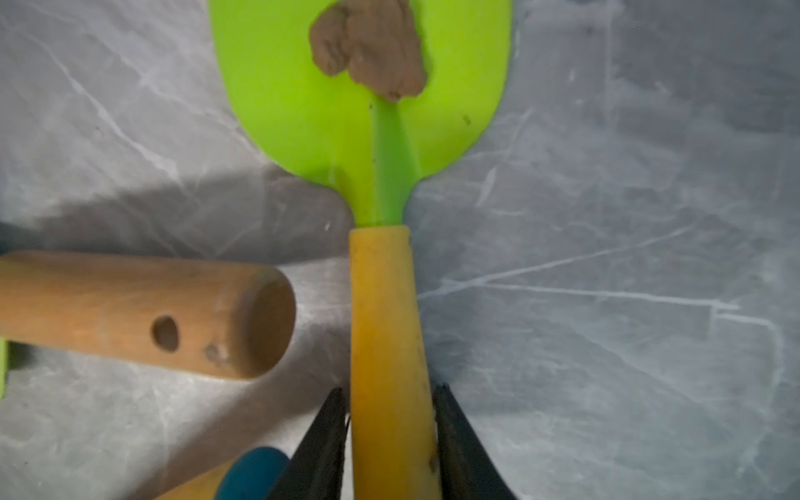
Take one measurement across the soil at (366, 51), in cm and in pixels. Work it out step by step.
True size ~ 2.8 cm
Endpoints: (311, 51), (422, 51)
Apparent size = 422 - 311 = 111 px
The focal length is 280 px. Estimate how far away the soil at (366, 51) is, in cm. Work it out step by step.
Depth = focal length * true size / apparent size = 280 * 2.8 / 111 = 7.1 cm
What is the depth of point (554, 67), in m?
0.078
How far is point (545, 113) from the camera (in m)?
0.080
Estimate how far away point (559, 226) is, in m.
0.087
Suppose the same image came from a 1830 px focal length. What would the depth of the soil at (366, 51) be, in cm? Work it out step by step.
Depth = focal length * true size / apparent size = 1830 * 2.8 / 111 = 46.2 cm
